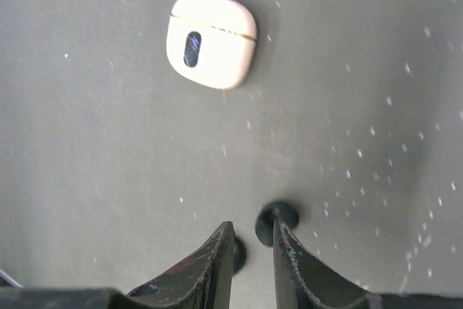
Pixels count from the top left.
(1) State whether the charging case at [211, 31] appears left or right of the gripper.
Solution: Left, I think.
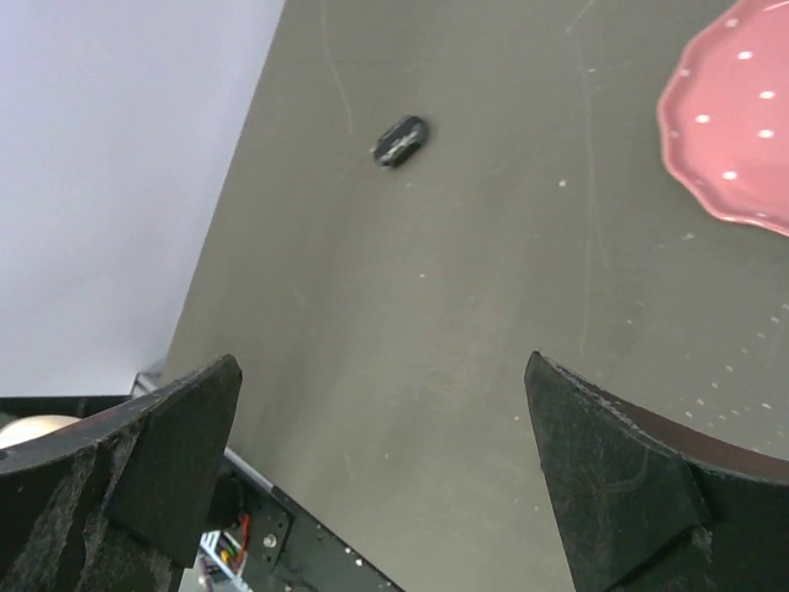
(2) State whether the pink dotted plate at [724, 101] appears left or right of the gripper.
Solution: Right, I think.
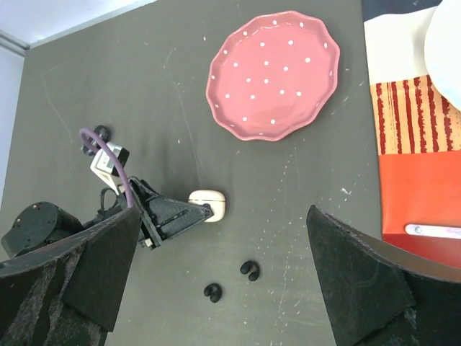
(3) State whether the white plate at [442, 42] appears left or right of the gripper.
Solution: Right, I think.
